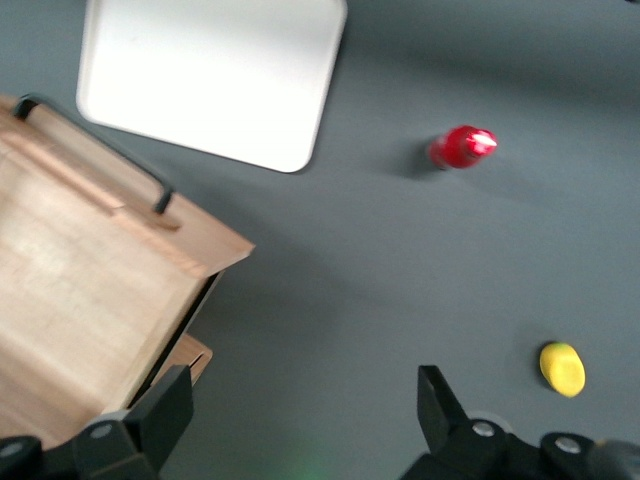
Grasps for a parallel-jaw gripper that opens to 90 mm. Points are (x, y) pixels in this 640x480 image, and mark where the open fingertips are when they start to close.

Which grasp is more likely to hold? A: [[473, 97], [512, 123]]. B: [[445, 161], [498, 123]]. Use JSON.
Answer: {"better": "B", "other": "misses"}

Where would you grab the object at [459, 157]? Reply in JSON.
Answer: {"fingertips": [[441, 129], [500, 162]]}

